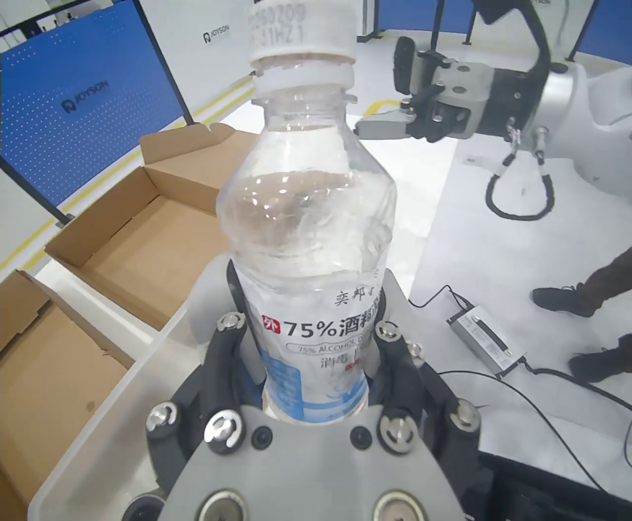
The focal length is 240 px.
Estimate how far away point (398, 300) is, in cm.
11.0
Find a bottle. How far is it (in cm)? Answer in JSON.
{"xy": [306, 212], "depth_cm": 7.0}
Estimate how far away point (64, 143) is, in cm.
161.0
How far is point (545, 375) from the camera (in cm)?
83.3
